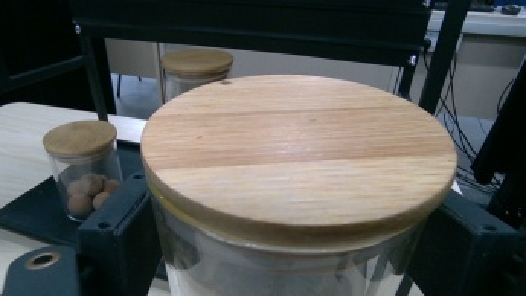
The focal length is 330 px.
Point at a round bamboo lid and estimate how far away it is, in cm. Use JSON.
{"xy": [299, 164], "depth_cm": 6.3}
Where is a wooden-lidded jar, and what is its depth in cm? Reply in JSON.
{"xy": [80, 144], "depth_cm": 31.0}
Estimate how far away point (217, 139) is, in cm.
7.0
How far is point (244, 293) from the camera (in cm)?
6.1
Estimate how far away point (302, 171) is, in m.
0.061
